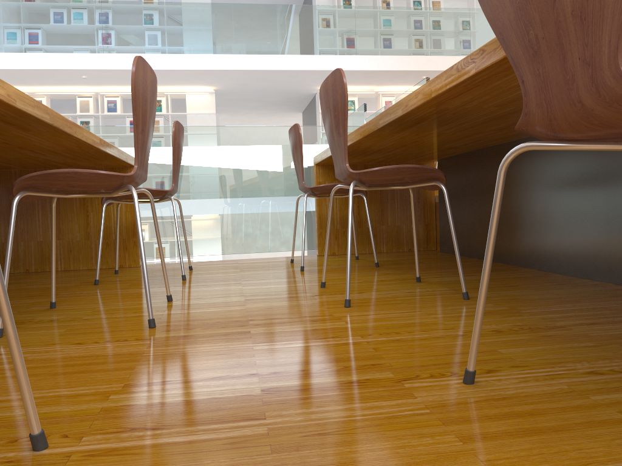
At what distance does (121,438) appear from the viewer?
2.24 feet

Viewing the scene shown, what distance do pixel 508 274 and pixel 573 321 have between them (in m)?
0.88

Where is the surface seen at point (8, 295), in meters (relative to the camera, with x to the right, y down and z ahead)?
(-1.15, 0.24, 2.05)

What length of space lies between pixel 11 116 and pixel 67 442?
3.45ft

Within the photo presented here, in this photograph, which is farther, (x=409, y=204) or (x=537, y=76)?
(x=409, y=204)

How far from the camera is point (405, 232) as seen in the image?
337cm

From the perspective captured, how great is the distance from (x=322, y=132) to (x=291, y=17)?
5.27 meters

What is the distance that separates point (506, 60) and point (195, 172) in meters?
2.37

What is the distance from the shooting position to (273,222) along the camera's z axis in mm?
3283

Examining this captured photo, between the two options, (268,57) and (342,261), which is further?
(268,57)

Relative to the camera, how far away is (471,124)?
1.85 meters

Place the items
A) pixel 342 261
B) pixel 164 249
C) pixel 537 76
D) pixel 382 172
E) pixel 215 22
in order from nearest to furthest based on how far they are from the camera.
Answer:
1. pixel 537 76
2. pixel 382 172
3. pixel 342 261
4. pixel 164 249
5. pixel 215 22

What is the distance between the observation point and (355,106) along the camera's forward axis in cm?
929

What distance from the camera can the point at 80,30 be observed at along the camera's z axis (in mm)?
7501

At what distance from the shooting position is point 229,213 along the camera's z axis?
3.22 meters

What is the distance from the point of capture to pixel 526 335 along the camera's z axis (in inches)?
44.9

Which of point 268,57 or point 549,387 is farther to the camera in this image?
point 268,57

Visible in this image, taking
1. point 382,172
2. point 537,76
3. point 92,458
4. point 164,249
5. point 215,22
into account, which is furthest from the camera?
point 215,22

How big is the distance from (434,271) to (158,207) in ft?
5.46

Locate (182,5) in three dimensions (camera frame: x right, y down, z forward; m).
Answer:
(-1.83, -3.25, 7.69)

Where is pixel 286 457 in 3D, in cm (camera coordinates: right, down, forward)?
(-3, 26, 61)

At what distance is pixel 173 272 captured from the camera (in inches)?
105

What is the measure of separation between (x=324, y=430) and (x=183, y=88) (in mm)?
8722
